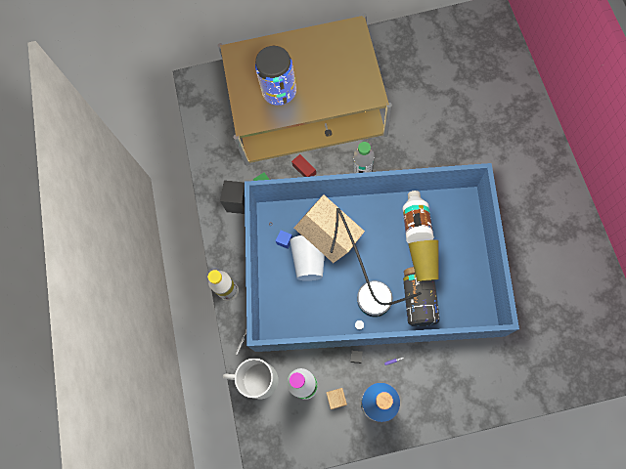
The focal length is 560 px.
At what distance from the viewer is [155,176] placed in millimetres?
2241

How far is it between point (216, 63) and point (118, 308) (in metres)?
0.75

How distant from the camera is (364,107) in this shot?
4.532 ft

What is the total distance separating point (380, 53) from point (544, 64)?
1.455 feet

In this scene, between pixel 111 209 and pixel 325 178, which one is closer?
pixel 325 178

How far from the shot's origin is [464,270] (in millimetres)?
1395

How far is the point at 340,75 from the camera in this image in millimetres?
1414

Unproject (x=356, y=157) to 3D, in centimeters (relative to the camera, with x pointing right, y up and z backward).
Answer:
(10.8, 19.0, -139.0)

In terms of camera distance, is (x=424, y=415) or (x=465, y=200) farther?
(x=465, y=200)

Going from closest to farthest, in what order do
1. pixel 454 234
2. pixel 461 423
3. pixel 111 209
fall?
pixel 461 423 → pixel 454 234 → pixel 111 209

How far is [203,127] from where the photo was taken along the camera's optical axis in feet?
5.14

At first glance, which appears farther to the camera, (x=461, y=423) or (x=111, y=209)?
(x=111, y=209)

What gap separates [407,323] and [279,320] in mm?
313

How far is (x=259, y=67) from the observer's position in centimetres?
128.2

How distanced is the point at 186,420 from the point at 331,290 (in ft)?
2.87

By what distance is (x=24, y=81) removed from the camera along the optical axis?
2420mm

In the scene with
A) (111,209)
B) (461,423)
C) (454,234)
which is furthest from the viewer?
(111,209)

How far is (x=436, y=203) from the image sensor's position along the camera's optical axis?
1.45 m

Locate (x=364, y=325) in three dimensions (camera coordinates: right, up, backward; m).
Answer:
(0.125, -0.223, -1.368)

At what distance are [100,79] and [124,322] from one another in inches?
50.79

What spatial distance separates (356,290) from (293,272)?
0.540 ft

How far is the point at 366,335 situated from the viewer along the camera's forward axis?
1244 millimetres

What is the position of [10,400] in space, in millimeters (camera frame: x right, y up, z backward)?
(-1080, -592, -2004)
